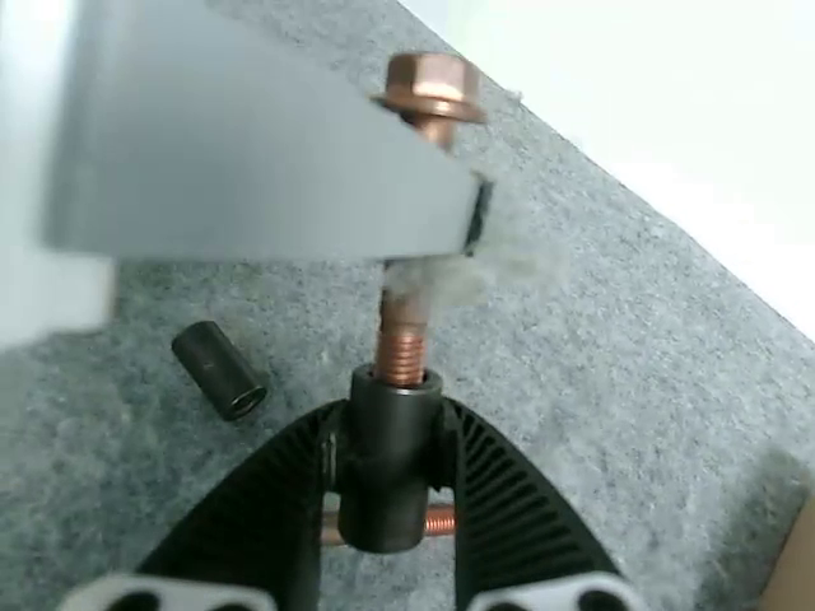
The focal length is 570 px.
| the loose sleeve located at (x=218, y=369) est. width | 18 mm |
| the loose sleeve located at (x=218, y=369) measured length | 38 mm |
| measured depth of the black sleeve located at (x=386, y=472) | 108 mm |
